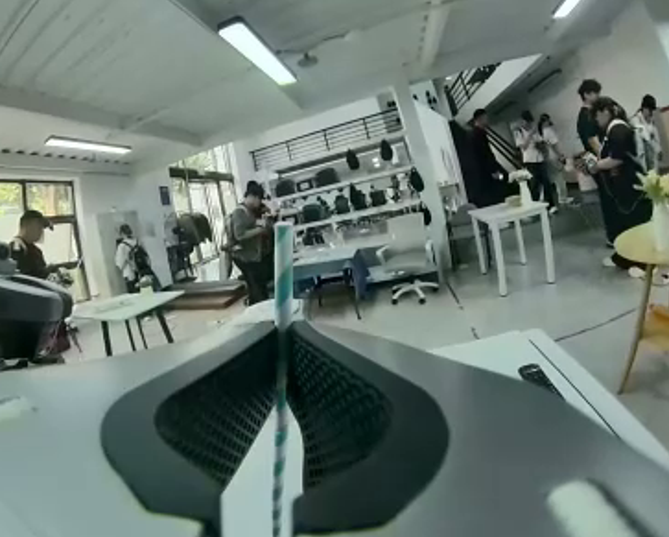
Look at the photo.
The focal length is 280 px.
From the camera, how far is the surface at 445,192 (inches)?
Roughly 202.5 in.
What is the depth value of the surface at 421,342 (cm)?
Looks like 224.9 cm.
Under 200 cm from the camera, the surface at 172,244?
No
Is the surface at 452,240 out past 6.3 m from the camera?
No
